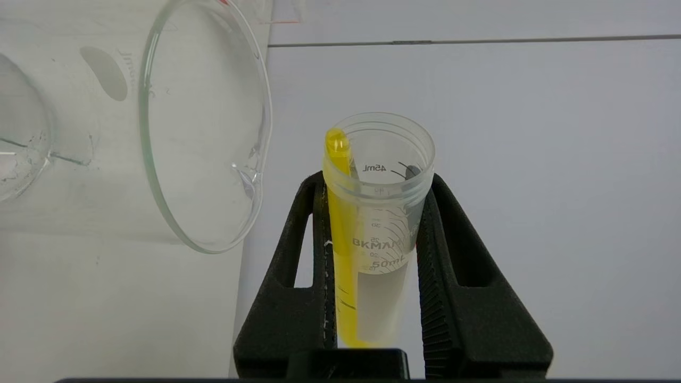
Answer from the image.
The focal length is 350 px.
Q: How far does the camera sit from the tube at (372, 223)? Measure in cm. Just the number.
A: 10.7
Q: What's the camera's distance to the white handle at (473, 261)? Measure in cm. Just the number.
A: No white handle in view
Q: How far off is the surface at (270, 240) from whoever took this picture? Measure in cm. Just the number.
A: 38.4
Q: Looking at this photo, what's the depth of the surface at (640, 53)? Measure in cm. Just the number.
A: 36.2
